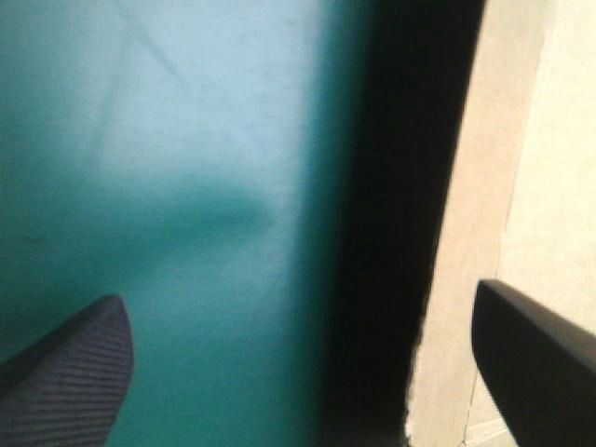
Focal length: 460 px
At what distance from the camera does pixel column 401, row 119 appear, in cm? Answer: About 18.0 centimetres.
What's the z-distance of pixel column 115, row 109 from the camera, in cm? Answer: It's roughly 13.2 centimetres from the lens.
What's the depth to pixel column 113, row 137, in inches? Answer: Looks like 5.2 inches.
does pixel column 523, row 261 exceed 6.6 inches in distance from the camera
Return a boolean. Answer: true
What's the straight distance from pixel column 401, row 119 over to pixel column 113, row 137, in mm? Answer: Approximately 106 millimetres.
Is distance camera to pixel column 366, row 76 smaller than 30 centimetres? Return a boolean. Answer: true
